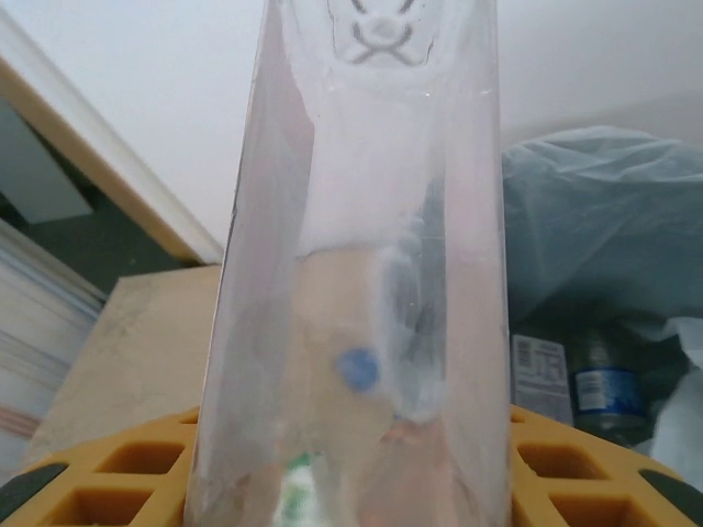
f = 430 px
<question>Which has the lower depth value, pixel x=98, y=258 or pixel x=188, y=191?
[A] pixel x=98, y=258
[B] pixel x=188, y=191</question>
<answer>B</answer>
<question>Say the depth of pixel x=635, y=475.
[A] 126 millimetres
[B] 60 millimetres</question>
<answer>B</answer>
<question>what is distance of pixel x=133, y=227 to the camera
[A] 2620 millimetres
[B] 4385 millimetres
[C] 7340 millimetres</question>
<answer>A</answer>
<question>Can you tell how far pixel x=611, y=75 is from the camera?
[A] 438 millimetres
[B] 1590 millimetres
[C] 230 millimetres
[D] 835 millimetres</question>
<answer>A</answer>
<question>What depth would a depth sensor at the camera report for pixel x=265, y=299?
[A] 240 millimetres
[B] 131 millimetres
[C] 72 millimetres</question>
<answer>C</answer>
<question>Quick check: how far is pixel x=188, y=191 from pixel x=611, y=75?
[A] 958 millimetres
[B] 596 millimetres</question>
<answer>B</answer>
